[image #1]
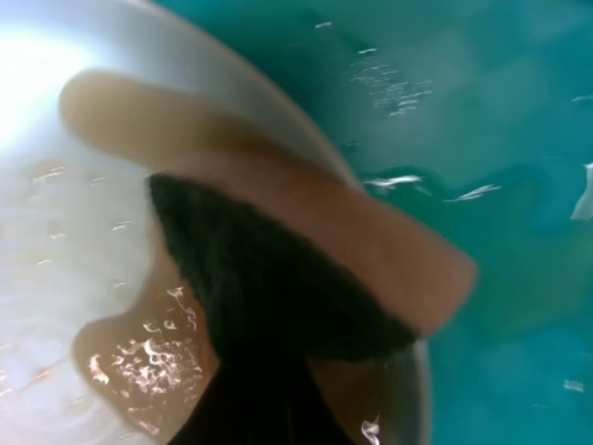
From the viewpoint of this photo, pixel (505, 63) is 9.1 cm away.
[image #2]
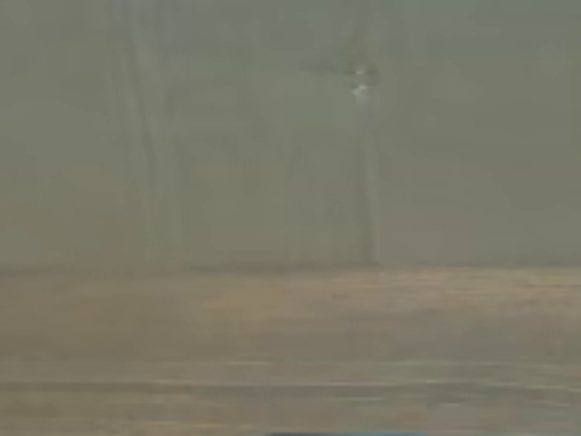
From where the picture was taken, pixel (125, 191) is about 67.9 cm away.
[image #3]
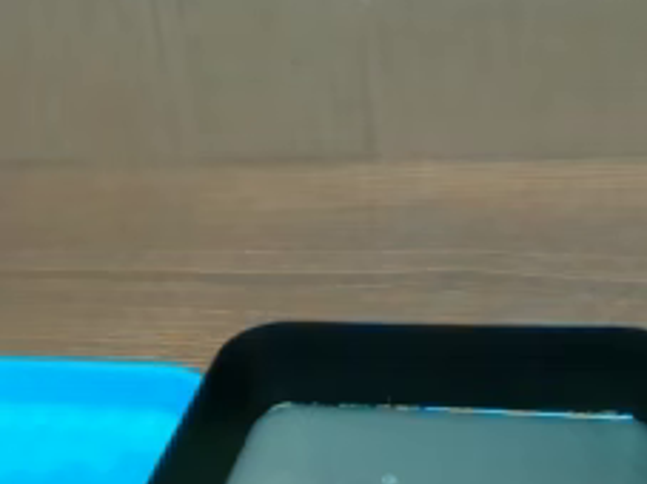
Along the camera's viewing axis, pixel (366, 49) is 61.1 cm out.
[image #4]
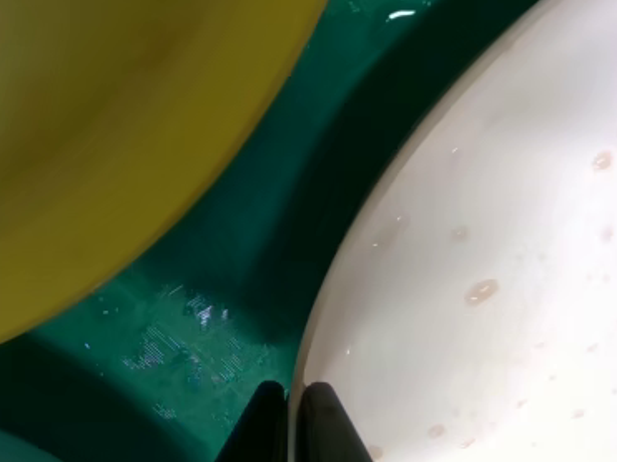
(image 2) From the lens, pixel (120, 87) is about 65.5 cm away.
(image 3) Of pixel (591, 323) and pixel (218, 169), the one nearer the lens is pixel (591, 323).
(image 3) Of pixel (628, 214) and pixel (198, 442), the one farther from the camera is pixel (628, 214).
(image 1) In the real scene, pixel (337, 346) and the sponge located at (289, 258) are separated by 2.4 cm, point to point.
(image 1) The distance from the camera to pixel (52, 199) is 8.7 cm.
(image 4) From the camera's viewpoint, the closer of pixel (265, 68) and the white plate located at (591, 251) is pixel (265, 68).
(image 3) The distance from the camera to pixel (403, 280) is 50.2 cm.
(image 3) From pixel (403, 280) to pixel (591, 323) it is 10.6 cm.
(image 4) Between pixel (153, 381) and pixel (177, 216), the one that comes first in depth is pixel (177, 216).
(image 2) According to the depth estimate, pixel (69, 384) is 55.0 cm from the camera.
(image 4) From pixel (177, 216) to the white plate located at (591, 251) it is 7.9 cm.
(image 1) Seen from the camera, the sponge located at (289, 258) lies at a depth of 9.0 cm.
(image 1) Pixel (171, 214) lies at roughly 8.9 cm from the camera.
